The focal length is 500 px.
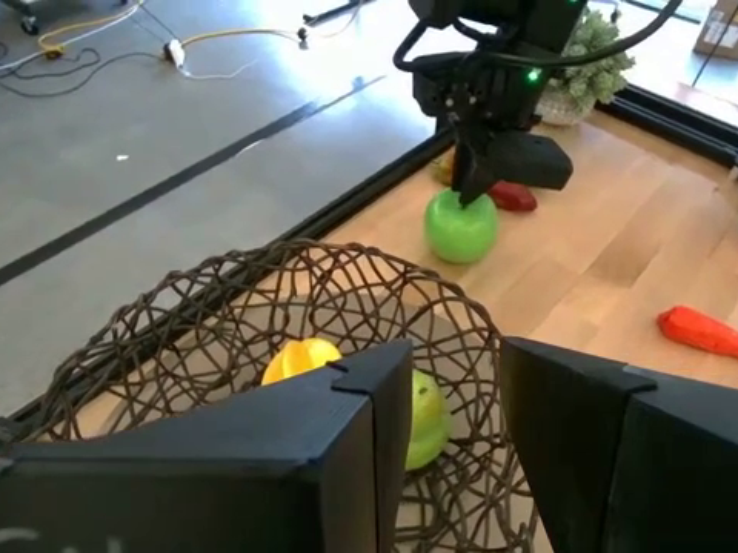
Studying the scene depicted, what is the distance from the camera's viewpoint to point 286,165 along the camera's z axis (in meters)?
2.116

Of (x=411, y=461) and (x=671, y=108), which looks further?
(x=671, y=108)

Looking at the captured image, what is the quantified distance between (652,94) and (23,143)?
2.353 meters

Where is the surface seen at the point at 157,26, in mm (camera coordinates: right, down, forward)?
(-1201, -1426, 2918)

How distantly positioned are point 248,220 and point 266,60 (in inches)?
50.11

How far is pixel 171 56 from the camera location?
2.650 m

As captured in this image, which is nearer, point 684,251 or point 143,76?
point 684,251

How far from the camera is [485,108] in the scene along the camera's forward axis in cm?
41.1

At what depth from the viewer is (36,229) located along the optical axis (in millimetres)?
1818

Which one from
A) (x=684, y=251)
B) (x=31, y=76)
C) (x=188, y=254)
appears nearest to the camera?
(x=684, y=251)

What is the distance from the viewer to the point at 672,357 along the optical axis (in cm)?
47.3

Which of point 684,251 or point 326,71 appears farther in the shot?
point 326,71

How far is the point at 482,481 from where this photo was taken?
1.230 feet

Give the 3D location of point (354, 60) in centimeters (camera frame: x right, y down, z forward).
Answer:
(-7.6, -119.4, 276.4)

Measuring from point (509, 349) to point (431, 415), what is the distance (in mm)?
277

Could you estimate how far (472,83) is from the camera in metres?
0.402

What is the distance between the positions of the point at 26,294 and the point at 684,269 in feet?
5.887

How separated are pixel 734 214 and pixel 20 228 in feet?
6.836

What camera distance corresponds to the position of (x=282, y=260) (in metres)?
0.482

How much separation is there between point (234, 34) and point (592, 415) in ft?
10.747

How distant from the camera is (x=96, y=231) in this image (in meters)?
1.824

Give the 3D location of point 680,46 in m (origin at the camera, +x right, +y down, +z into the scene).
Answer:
(1.721, -1.271, 2.615)

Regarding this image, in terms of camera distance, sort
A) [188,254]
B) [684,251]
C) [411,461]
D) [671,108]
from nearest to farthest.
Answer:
1. [411,461]
2. [684,251]
3. [671,108]
4. [188,254]
